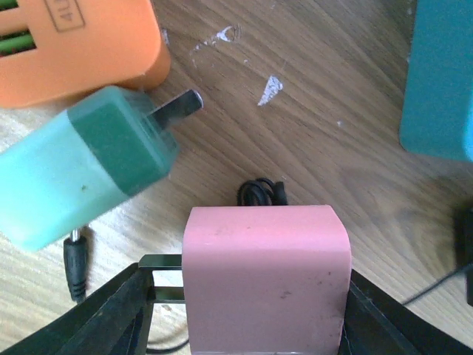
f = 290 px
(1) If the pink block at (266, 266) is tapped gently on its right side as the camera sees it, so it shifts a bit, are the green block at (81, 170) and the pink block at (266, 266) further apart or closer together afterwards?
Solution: closer together
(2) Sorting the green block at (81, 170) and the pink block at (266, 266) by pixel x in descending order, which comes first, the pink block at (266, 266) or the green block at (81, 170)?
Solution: the pink block
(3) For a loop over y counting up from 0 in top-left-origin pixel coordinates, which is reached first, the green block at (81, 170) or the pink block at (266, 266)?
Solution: the green block
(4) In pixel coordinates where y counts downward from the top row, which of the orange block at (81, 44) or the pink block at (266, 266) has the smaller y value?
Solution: the orange block
